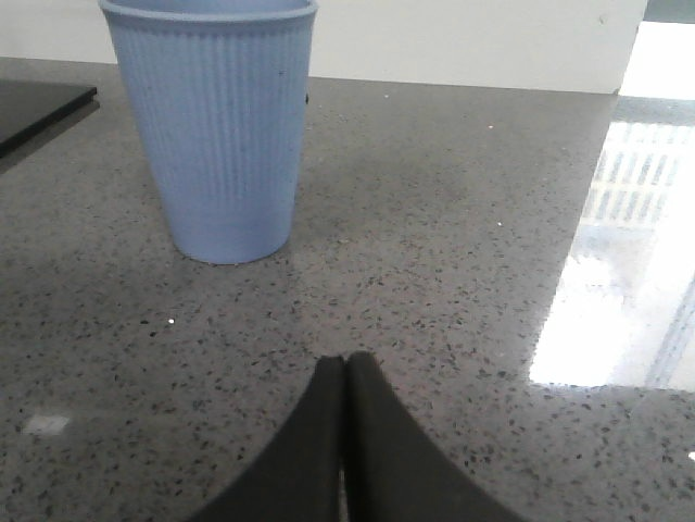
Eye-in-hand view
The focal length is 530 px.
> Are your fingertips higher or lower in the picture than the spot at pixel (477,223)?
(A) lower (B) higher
A
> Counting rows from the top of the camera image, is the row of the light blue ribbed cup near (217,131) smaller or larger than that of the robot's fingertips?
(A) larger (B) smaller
B
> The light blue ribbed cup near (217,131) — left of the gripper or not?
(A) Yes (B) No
A
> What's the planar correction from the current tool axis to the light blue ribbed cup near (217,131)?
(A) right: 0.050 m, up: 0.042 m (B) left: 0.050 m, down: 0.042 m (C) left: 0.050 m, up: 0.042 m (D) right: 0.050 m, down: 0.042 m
C
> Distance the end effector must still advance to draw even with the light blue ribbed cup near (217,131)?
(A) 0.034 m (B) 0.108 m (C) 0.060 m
B
